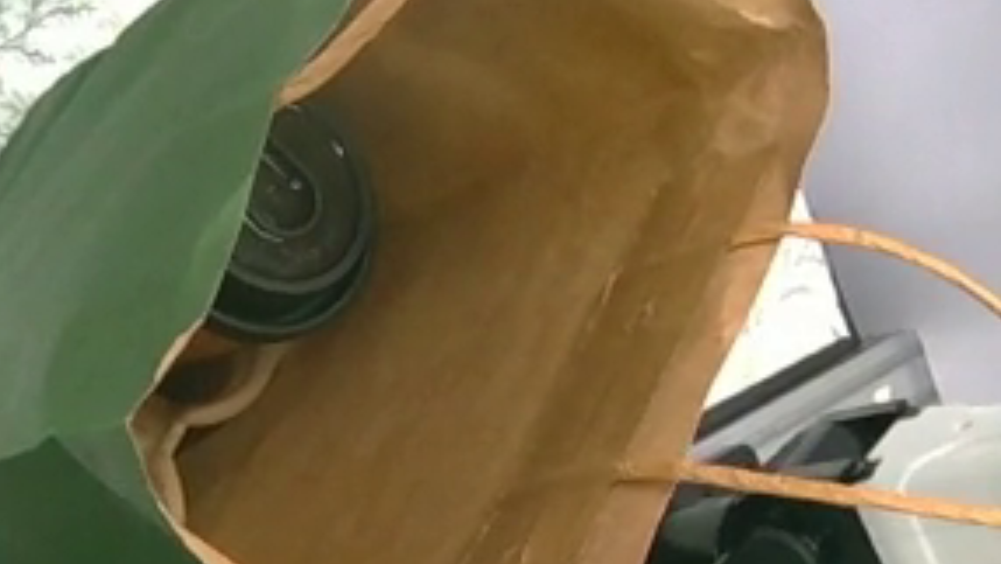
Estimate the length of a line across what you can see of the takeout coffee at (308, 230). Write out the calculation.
Actual size ≈ 7.0 cm
Endpoints: (272, 342), (338, 139)
Size in the image = sqrt((338 - 272)^2 + (342 - 139)^2) = 213 px
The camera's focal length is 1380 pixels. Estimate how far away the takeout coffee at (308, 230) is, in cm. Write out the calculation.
Depth = focal length * actual size / size in the image = 1380 * 7.0 / 213 = 45.4 cm
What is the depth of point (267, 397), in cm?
47.4
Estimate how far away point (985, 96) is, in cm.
75.5
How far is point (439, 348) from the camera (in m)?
0.412
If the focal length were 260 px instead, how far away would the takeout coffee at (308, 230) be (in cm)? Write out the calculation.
Depth = focal length * actual size / size in the image = 260 * 7.0 / 213 = 8.5 cm
